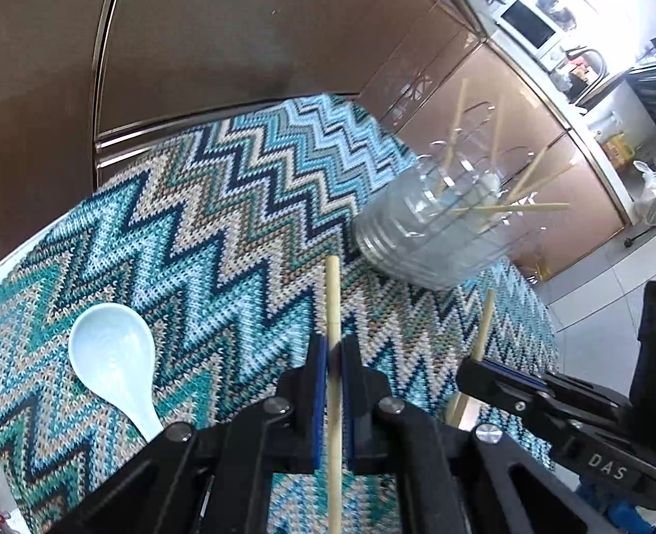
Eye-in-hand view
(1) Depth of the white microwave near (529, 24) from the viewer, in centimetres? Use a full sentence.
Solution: From where the picture was taken, the white microwave near (529, 24) is about 96.8 centimetres away.
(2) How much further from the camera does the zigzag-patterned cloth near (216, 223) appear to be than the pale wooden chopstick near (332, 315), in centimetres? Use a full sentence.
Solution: The range offset of the zigzag-patterned cloth near (216, 223) beyond the pale wooden chopstick near (332, 315) is 10.0 centimetres.
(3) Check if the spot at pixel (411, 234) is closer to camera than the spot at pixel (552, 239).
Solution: yes
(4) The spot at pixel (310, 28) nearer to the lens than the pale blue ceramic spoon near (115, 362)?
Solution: no
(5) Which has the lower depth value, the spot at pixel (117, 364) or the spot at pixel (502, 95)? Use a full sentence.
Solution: In the depth comparison of the spot at pixel (117, 364) and the spot at pixel (502, 95), the closer one is the spot at pixel (117, 364).
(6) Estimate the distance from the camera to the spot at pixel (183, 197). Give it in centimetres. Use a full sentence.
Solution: The spot at pixel (183, 197) is at a depth of 22.1 centimetres.
